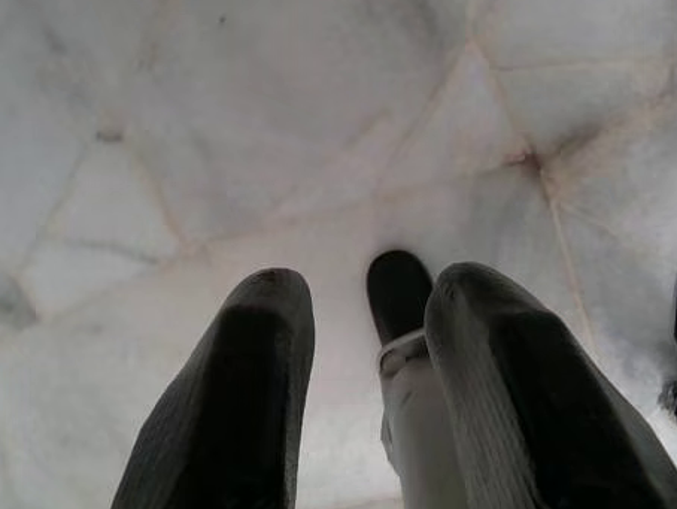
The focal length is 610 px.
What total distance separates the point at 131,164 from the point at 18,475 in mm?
393

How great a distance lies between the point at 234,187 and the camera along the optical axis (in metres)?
0.66

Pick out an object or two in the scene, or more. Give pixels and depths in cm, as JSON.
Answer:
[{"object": "pale marble floor", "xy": [218, 115], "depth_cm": 66.0}]

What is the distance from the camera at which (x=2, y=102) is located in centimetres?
69.6

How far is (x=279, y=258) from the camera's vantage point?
0.66m

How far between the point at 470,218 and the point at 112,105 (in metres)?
0.41

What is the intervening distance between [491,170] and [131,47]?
1.364 feet

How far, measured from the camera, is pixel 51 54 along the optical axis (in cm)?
68.4

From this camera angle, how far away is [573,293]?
0.63 meters

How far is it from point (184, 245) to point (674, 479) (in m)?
0.64

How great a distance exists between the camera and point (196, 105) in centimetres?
66.2

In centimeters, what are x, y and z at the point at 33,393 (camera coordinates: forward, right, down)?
(70.5, -35.8, 16.3)

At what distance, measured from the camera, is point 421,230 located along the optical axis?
0.64 m

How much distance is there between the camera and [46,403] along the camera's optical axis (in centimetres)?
70.3

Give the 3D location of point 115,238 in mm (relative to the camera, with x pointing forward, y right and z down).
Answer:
(681, -252, -18)
